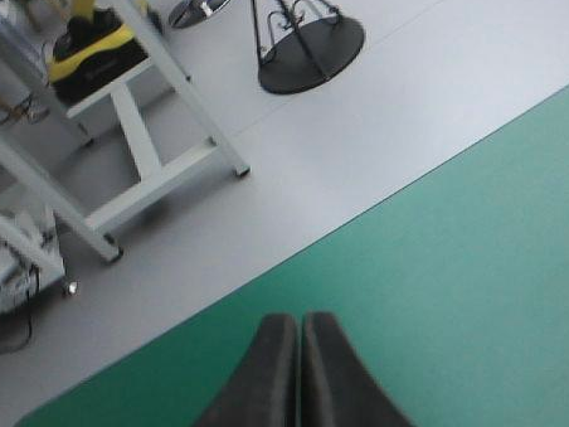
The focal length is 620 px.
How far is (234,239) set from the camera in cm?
218.1

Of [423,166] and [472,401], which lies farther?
[423,166]

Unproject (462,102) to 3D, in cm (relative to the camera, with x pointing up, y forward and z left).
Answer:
(37.4, 207.8, -60.0)

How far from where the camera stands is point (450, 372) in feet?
1.781

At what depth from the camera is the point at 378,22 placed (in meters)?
2.723

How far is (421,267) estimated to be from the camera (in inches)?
25.05

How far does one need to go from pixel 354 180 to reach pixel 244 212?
43.2 centimetres

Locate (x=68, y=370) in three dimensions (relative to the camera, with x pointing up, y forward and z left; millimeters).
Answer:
(-537, 2175, 736)

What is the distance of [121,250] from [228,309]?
1.857 m

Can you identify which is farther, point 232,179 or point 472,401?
point 232,179

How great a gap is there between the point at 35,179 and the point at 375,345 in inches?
64.57

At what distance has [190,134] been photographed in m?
2.845

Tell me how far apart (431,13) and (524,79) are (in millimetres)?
710

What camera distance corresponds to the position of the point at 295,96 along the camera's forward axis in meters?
2.634

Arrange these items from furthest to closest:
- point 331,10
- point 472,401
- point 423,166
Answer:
1. point 331,10
2. point 423,166
3. point 472,401

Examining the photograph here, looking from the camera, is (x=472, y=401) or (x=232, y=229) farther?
(x=232, y=229)

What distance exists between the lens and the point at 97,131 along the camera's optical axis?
131.74 inches

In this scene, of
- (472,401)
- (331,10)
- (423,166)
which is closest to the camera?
(472,401)

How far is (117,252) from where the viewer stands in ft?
8.083

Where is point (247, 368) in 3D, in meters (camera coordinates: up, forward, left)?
(-0.023, 0.095, 0.006)

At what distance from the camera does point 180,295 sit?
6.973ft

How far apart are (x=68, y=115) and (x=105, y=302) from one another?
45.23 inches

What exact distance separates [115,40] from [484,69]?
5.951 ft
